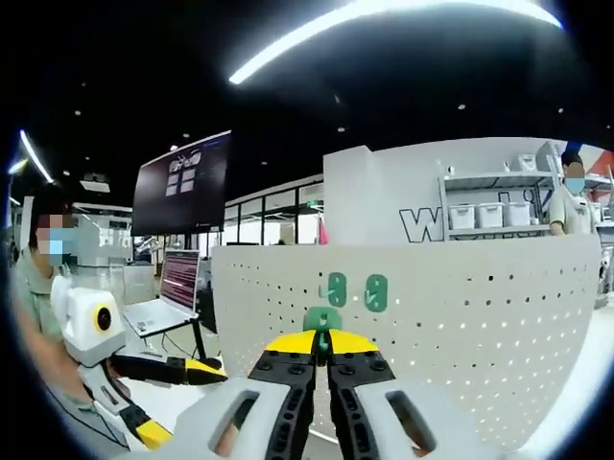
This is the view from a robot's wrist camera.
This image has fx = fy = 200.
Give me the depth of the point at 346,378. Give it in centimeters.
6.2 cm

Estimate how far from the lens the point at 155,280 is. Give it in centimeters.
319.9 cm

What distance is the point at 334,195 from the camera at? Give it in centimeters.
296.7 cm

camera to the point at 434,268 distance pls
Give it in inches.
7.2 in

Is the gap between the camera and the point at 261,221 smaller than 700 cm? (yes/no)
yes

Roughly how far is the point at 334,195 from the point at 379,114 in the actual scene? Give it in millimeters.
1346 mm

